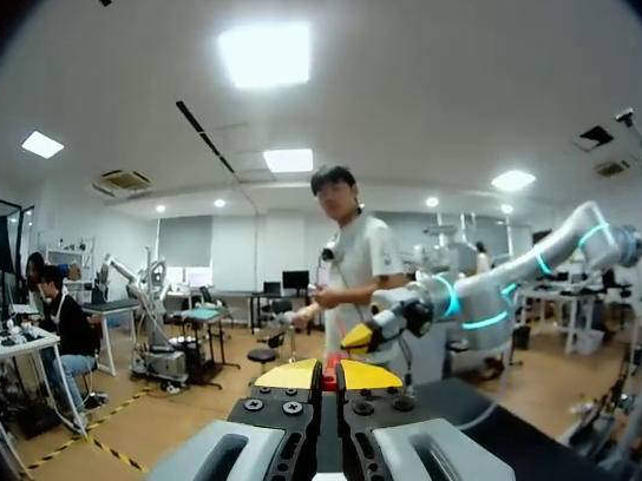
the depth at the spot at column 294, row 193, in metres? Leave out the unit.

4.190

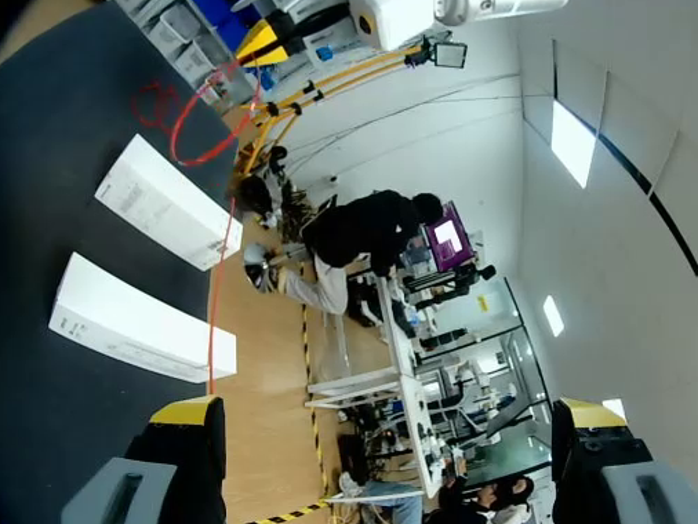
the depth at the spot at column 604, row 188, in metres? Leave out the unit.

1.579

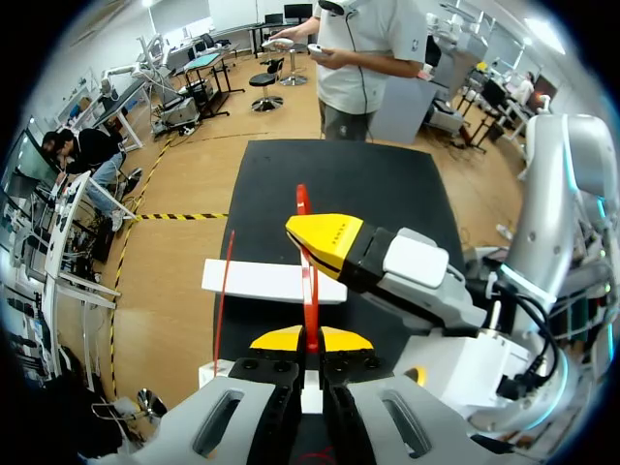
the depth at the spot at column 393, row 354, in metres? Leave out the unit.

0.409

